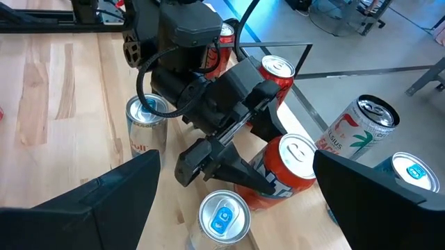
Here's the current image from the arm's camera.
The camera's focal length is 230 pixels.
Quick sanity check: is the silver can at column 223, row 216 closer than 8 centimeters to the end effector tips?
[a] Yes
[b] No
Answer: b
